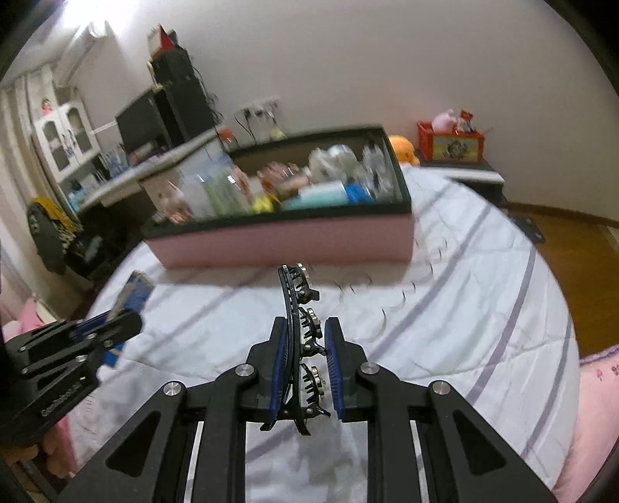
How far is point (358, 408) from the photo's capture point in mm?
63

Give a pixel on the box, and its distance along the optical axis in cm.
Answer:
[134,290], 14.2 cm

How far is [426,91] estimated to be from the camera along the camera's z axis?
0.86m

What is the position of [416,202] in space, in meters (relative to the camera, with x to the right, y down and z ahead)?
(0.123, -0.069, 0.235)

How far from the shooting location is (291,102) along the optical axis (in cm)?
106.9

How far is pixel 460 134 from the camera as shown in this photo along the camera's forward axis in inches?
31.86

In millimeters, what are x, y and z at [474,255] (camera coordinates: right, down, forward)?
(143, -8, 165)

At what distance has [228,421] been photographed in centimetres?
5.2

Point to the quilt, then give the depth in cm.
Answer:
[445,310], 14.1 cm

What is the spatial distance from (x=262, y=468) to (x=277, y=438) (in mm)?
22

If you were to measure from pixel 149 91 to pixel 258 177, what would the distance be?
1353 millimetres

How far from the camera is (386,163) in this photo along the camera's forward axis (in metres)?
0.26

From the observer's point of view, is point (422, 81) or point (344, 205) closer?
point (344, 205)

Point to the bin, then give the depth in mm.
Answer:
(282, 240), 193 mm

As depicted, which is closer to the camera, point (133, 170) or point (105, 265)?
point (133, 170)

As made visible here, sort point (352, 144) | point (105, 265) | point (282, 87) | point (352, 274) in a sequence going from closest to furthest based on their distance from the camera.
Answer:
point (352, 274), point (352, 144), point (282, 87), point (105, 265)

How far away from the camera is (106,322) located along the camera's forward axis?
0.12 metres

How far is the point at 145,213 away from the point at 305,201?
2438 mm

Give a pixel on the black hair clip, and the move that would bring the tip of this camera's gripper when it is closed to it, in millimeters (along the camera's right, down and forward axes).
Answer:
(300, 333), offset (-3, -5, -21)

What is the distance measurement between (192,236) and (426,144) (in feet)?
3.69

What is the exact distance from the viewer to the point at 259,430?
0.380 feet
